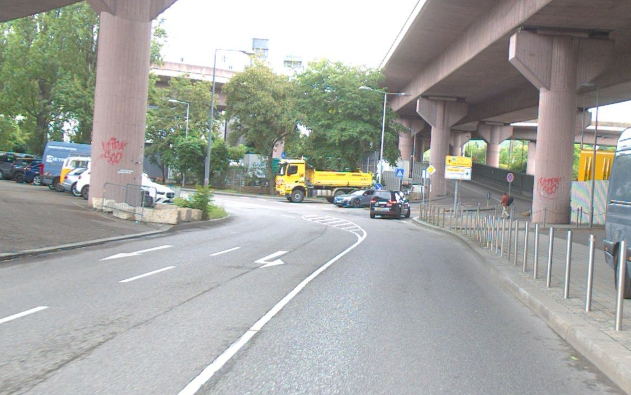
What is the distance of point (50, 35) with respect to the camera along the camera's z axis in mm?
69077

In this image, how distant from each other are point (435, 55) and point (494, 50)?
2254 cm

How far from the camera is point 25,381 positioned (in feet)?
23.0

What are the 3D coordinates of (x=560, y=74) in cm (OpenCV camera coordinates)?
(1301, -624, 4594)

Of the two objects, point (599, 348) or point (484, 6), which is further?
point (484, 6)

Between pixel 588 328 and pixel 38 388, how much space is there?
5.36 meters

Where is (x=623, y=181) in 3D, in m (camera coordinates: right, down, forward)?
(4.86, -0.24, 13.63)

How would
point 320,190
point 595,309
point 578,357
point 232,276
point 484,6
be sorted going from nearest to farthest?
point 578,357 → point 595,309 → point 232,276 → point 484,6 → point 320,190

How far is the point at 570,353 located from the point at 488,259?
1182 cm

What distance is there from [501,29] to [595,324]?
1698 inches

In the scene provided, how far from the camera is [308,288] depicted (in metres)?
14.0

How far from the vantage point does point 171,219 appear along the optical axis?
30.3 meters

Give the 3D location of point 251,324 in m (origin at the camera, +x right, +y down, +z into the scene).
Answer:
(-0.71, 1.36, 9.94)

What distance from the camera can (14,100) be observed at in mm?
78149

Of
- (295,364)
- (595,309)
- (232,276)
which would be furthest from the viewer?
(232,276)

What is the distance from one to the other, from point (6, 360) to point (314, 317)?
12.7 ft

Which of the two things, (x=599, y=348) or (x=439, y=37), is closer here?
(x=599, y=348)

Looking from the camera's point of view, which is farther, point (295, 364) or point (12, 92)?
point (12, 92)

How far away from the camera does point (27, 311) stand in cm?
1062

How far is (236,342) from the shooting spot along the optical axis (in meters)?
8.75

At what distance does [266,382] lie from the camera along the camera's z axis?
7.13 m

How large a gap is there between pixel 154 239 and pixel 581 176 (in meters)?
39.3

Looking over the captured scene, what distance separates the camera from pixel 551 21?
4413 cm
